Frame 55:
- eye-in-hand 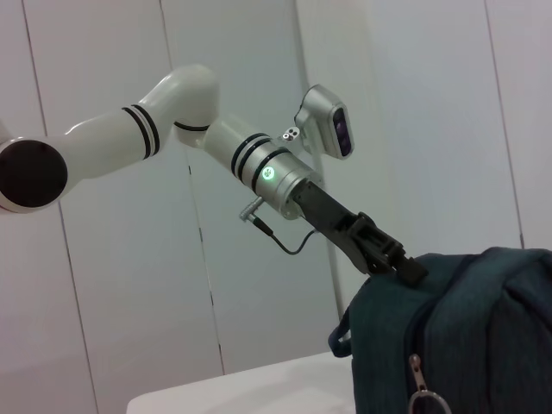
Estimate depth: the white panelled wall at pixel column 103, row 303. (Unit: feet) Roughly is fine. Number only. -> 5
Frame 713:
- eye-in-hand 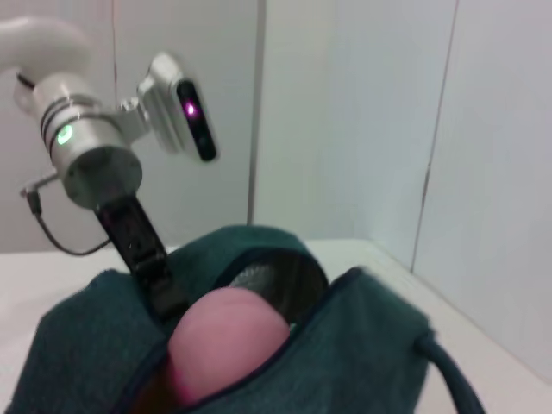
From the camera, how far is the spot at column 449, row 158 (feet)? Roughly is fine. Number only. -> 2
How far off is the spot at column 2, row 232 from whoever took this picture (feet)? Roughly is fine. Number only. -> 5
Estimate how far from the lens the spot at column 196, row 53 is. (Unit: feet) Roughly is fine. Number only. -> 4
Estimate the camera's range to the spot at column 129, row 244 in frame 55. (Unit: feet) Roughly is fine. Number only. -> 5
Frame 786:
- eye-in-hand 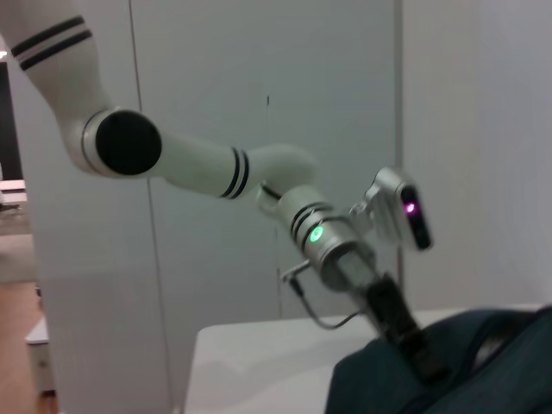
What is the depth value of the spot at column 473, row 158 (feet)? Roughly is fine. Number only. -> 3
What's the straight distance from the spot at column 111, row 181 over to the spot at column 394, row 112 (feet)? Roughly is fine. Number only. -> 3
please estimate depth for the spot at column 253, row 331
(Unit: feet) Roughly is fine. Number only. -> 3
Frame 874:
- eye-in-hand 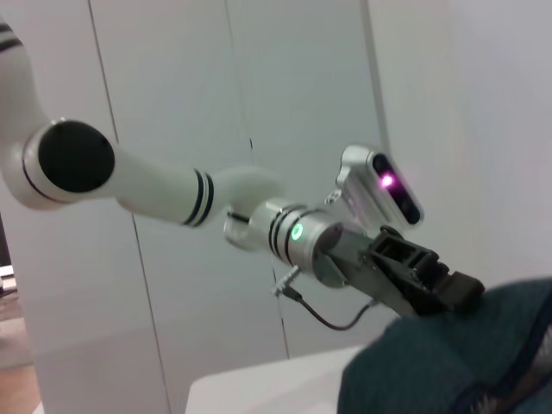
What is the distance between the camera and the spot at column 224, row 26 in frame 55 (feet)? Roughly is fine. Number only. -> 5
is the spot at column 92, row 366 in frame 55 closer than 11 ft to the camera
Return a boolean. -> True
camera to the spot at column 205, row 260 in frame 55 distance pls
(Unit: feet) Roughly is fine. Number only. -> 5
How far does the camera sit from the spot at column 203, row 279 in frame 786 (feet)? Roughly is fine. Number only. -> 5
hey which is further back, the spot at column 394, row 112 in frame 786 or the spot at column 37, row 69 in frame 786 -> spot at column 394, row 112 in frame 786
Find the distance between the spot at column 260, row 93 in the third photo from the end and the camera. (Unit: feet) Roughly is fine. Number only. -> 4
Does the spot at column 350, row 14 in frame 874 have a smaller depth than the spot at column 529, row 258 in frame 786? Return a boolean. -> False
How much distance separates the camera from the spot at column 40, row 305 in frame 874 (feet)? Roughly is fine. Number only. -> 5
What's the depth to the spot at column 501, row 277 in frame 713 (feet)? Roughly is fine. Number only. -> 2
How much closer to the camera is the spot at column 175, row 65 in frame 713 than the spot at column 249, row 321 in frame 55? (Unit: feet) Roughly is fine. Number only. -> 3
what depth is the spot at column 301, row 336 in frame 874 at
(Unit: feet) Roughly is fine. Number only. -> 5
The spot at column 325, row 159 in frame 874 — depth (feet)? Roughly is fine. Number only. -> 4
